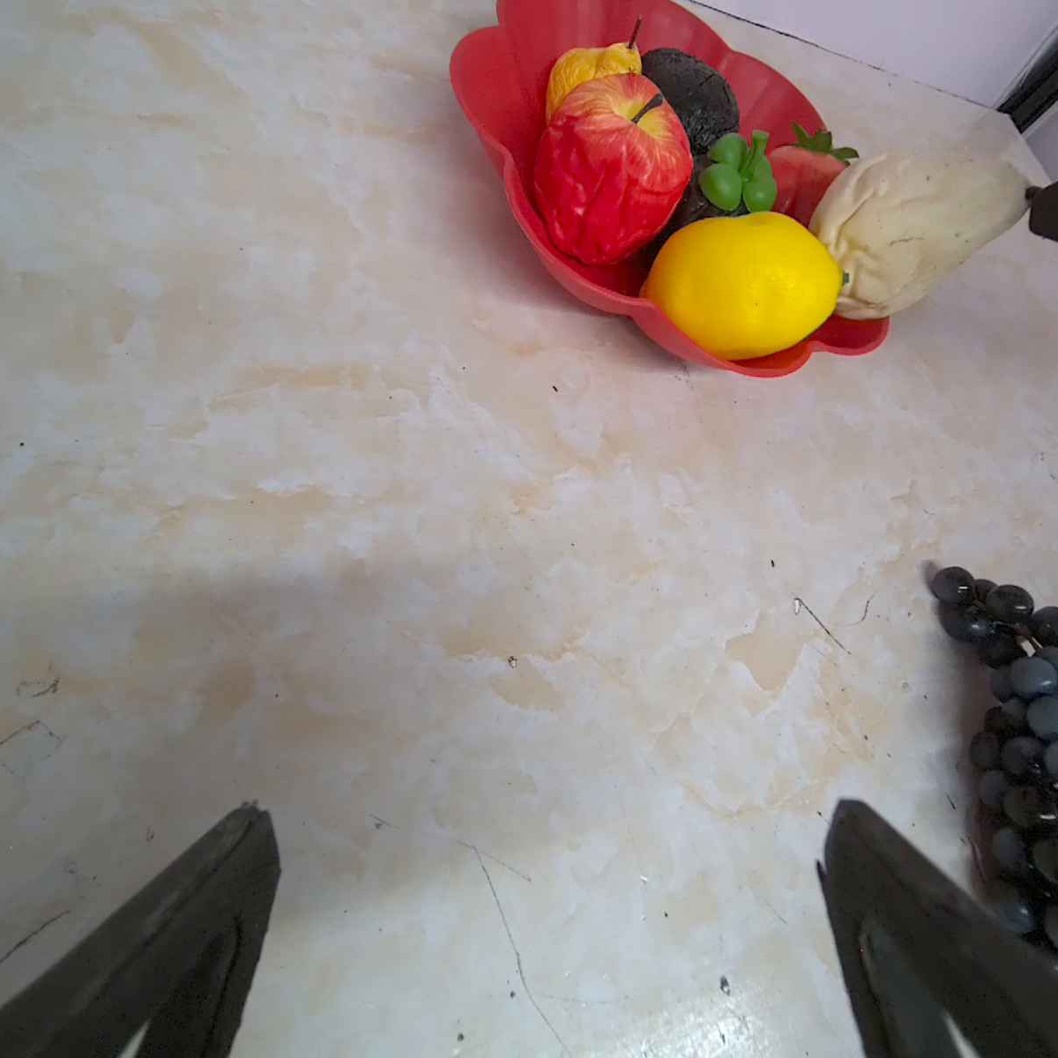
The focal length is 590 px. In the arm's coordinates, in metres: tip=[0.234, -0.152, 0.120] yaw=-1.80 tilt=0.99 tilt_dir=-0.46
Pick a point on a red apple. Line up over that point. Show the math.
Red apple: at (614, 160)
Where the gripper would land: (425, 841)
Gap right in the picture ≈ 0.049 m
Gap up in the picture ≈ 0.245 m
Picture right, in the arm's axes = (cos(yaw), sin(yaw)) = (cos(-1.80), sin(-1.80)) = (-0.227, -0.974)
Picture up, in the arm's axes = (-sin(yaw), cos(yaw)) = (0.974, -0.227)
Move = gap right · picture right + gap up · picture up = 0.049 · (-0.227, -0.974) + 0.245 · (0.974, -0.227) = (0.228, -0.103) m
Target = tip + move = (0.234, -0.152) + (0.228, -0.103) = (0.462, -0.255) m
Length of the move = √(0.228² + (-0.103)²) = 0.250 m
Lined up before moving (within 0.02 m)? 0.250 ≥ 0.02, so no
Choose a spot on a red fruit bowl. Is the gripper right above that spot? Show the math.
Red fruit bowl: at (502, 60)
Where the gripper would land: (425, 841)
Gap right in the picture ≈ 0.001 m
Gap up in the picture ≈ 0.314 m
Picture right, in the arm's axes = (cos(yaw), sin(yaw)) = (cos(-1.80), sin(-1.80)) = (-0.227, -0.974)
Picture up, in the arm's axes = (-sin(yaw), cos(yaw)) = (0.974, -0.227)
Move = gap right · picture right + gap up · picture up = 0.001 · (-0.227, -0.974) + 0.314 · (0.974, -0.227) = (0.306, -0.072) m
Target = tip + move = (0.234, -0.152) + (0.306, -0.072) = (0.540, -0.224) m
Length of the move = √(0.306² + (-0.072)²) = 0.314 m
Lined up (within 0.02 m)? 0.314 ≥ 0.02, so no
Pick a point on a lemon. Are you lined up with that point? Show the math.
Lemon: at (742, 280)
Where the gripper would land: (425, 841)
Gap right in the picture ≈ 0.102 m
Gap up in the picture ≈ 0.192 m
Picture right, in the arm's axes = (cos(yaw), sin(yaw)) = (cos(-1.80), sin(-1.80)) = (-0.227, -0.974)
Picture up, in the arm's axes = (-sin(yaw), cos(yaw)) = (0.974, -0.227)
Move = gap right · picture right + gap up · picture up = 0.102 · (-0.227, -0.974) + 0.192 · (0.974, -0.227) = (0.164, -0.143) m
Target = tip + move = (0.234, -0.152) + (0.164, -0.143) = (0.398, -0.295) m
Length of the move = √(0.164² + (-0.143)²) = 0.218 m
Lined up (within 0.02 m)? 0.218 ≥ 0.02, so no
